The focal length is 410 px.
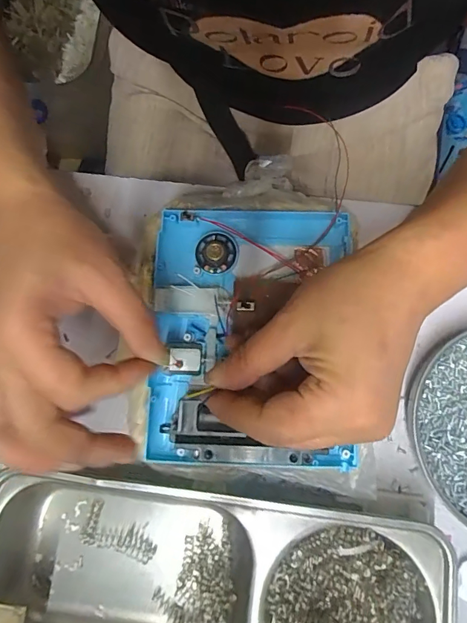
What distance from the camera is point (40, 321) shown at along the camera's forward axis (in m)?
0.192

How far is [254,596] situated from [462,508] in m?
0.146

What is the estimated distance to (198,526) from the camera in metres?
0.307

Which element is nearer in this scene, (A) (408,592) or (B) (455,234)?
(B) (455,234)

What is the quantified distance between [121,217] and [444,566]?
1.028 feet

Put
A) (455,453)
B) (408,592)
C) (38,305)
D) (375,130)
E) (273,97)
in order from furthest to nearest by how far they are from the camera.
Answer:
(375,130), (273,97), (455,453), (408,592), (38,305)

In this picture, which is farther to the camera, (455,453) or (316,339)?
(455,453)

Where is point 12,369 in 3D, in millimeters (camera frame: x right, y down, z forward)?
(-99, 23, 195)

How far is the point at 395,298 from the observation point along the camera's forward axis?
0.197 meters

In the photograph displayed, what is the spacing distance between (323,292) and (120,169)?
11.66 inches

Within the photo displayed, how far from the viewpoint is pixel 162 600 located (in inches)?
11.98

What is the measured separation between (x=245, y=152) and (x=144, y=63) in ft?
0.432

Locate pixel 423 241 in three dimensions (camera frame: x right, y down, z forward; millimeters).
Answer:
(98, -38, 205)

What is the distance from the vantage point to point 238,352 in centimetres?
22.2

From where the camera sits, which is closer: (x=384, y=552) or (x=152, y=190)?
(x=384, y=552)

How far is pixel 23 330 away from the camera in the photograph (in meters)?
0.188

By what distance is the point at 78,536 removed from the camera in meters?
0.306

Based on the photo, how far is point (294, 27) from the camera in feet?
0.611

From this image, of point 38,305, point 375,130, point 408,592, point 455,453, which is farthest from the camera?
point 375,130

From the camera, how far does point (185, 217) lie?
279mm

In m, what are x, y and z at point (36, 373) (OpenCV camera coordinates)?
(-0.086, 0.025, 0.191)
